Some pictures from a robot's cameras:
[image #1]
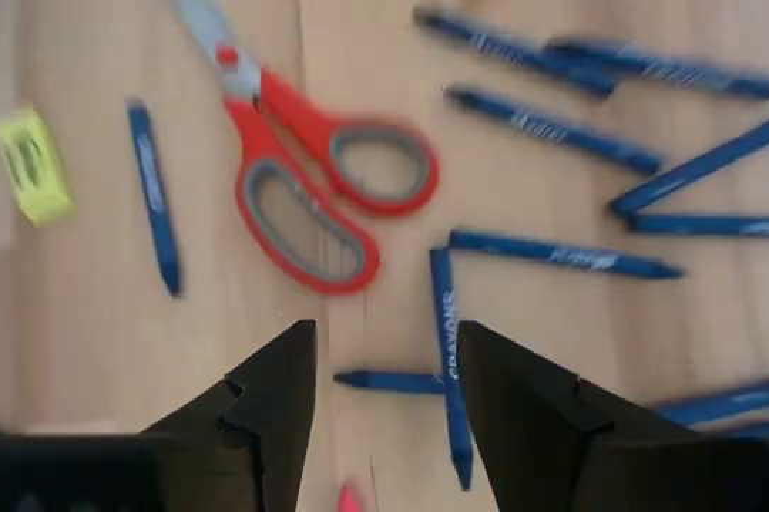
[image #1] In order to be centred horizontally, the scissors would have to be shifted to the right.
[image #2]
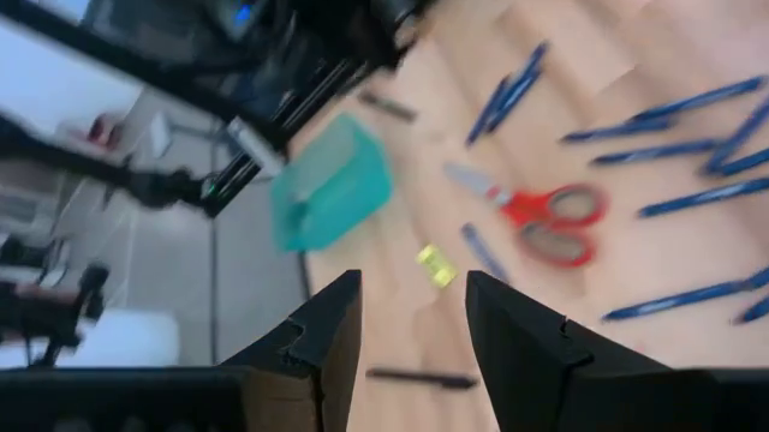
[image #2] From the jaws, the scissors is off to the right as seen in the photo.
